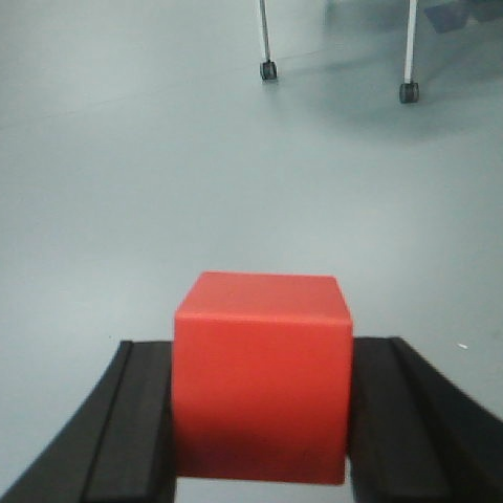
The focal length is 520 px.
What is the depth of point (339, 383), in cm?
11.1
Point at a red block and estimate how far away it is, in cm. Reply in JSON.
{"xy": [263, 341], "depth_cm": 10.9}
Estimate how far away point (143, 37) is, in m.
2.166
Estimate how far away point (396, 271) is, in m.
1.213
